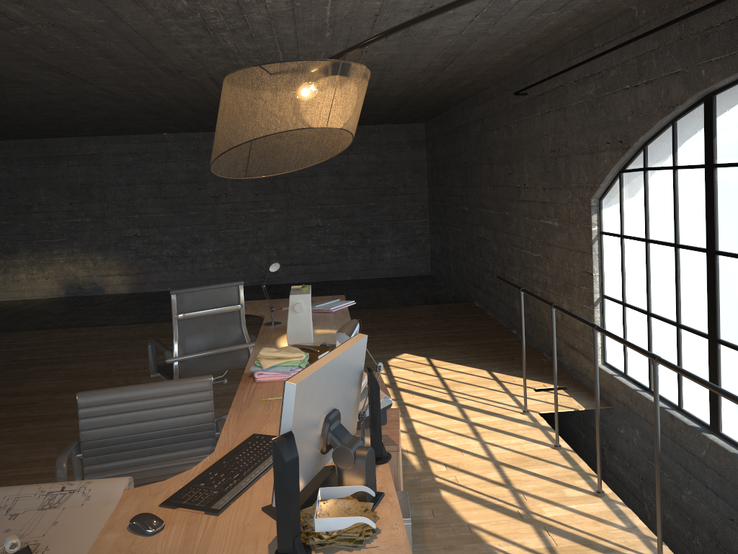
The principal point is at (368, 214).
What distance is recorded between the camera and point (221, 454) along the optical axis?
2017 millimetres

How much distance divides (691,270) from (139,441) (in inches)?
748

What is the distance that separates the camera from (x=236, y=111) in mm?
1559

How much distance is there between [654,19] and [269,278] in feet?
26.9

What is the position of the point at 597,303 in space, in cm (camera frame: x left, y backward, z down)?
(-160, -446, 62)

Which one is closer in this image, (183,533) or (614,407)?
(183,533)

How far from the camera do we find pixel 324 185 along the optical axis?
10.7 meters

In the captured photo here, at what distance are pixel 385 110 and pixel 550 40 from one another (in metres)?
4.21

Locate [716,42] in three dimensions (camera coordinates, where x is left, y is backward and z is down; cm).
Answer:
(-162, -297, -81)

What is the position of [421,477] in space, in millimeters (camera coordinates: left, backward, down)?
(-281, -3375, 1389)

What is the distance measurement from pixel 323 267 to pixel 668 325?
12.8 metres

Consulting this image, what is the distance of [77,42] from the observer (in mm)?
3910

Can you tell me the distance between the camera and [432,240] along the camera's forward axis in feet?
34.8

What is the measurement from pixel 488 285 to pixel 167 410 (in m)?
5.29

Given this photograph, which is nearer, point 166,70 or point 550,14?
point 550,14

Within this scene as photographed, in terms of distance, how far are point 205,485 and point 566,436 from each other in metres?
4.03

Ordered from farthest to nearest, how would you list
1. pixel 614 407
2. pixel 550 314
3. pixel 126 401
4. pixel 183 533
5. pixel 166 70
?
pixel 550 314 > pixel 166 70 > pixel 614 407 > pixel 126 401 > pixel 183 533

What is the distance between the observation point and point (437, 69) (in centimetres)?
553

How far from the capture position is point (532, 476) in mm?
3323

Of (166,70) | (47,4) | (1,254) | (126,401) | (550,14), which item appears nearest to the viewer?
(126,401)

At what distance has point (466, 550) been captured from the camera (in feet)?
8.83

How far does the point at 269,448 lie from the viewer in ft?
6.66

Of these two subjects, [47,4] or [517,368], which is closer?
[47,4]
